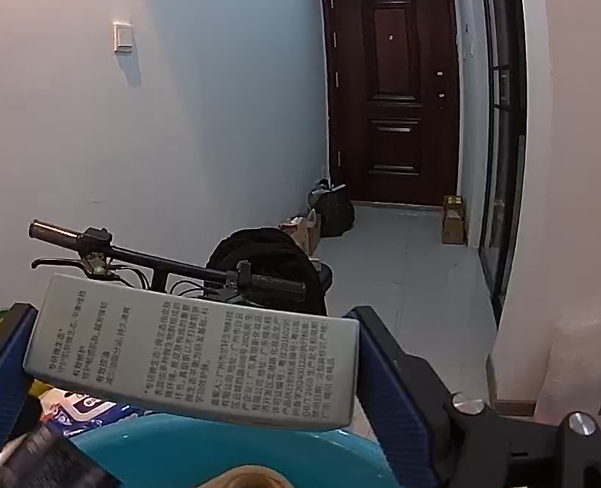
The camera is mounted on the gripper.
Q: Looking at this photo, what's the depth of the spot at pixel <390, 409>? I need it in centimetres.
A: 8.9cm
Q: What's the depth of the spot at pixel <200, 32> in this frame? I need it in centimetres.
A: 161.9cm
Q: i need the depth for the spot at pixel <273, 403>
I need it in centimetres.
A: 9.7cm
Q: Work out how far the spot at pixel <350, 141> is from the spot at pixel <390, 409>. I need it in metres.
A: 4.006m
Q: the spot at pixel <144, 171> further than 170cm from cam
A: no
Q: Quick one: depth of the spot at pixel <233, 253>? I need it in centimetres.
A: 117.1cm
